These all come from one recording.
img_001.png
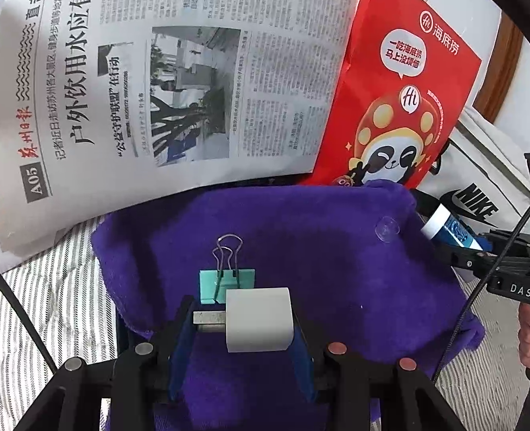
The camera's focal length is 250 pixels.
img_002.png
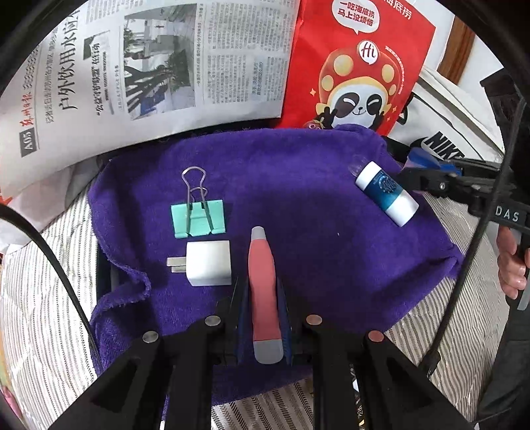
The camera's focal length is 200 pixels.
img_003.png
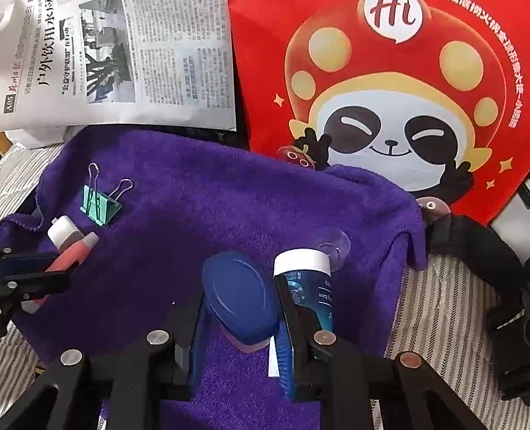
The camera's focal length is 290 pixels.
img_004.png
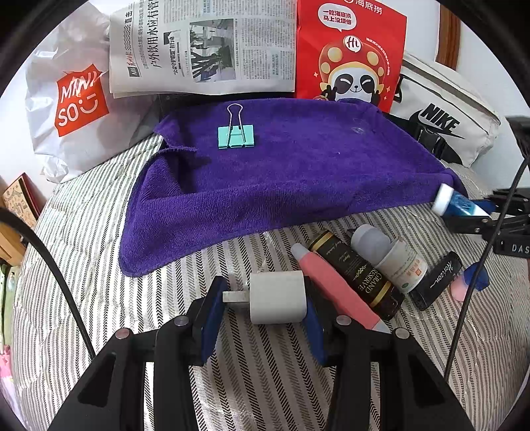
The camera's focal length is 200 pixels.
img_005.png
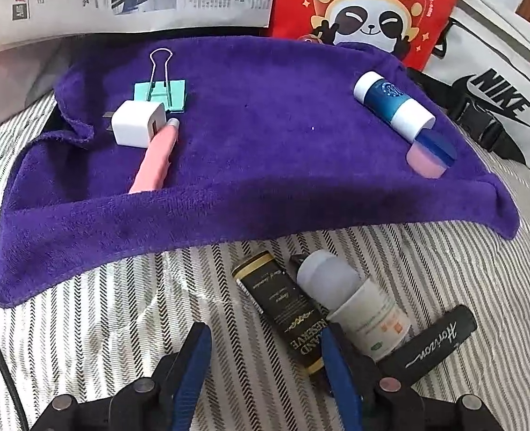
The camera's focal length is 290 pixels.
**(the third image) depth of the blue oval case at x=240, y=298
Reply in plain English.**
The z-distance from the camera to the blue oval case at x=240, y=298 is 9.2 cm.

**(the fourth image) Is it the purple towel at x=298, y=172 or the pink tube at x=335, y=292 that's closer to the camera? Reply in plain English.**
Checking the purple towel at x=298, y=172 against the pink tube at x=335, y=292, the one with less depth is the pink tube.

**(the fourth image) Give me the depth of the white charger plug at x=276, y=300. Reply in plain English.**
The distance from the camera to the white charger plug at x=276, y=300 is 9.4 cm.

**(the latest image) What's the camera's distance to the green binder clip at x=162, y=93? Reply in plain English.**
The distance between the lens and the green binder clip at x=162, y=93 is 20.0 cm.

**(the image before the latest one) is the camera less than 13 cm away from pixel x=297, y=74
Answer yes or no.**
no

